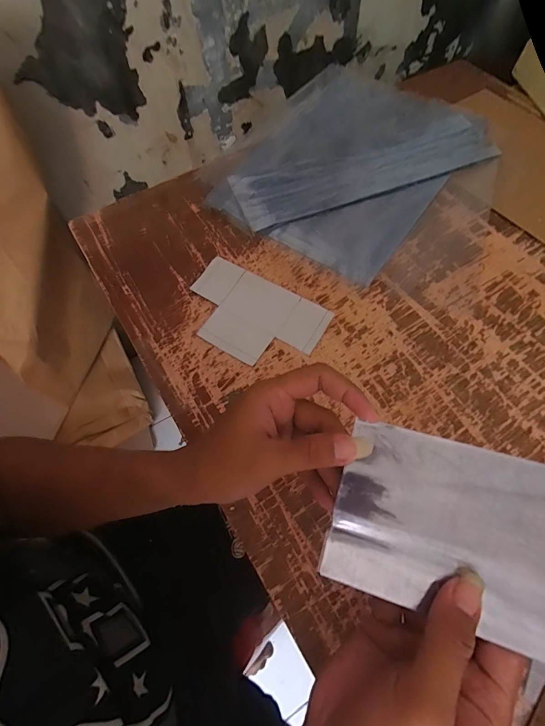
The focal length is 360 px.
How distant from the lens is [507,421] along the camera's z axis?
36.0 cm

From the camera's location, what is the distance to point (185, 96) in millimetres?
801

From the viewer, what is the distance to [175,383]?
38.9 centimetres

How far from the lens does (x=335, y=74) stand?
25.08 inches

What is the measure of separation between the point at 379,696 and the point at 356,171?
1.840 ft

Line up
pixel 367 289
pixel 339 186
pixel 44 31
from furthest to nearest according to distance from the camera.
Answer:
pixel 44 31, pixel 339 186, pixel 367 289

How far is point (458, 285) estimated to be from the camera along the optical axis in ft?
1.444

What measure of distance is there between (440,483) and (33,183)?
0.841m

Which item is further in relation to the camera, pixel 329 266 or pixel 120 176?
pixel 120 176

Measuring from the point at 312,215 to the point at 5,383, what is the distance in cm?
93.4

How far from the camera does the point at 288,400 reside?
0.257 metres

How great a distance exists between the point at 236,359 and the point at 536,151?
0.575m

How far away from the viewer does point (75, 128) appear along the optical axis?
29.85 inches

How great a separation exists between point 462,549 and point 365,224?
40.3 cm

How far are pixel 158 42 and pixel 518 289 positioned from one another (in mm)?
795

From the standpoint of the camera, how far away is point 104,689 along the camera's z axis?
24.3cm

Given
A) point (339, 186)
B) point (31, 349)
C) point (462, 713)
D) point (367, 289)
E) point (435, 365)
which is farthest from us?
point (31, 349)

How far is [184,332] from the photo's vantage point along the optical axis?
0.416 meters

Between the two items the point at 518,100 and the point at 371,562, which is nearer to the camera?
the point at 371,562

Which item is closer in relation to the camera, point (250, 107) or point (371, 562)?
point (371, 562)

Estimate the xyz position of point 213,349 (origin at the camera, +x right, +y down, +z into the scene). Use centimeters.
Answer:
(-6.7, -1.5, 40.5)

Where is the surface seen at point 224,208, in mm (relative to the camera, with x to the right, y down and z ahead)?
(-66, -214, 495)

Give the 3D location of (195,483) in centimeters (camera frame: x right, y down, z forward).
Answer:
(-5.6, 8.7, 25.8)
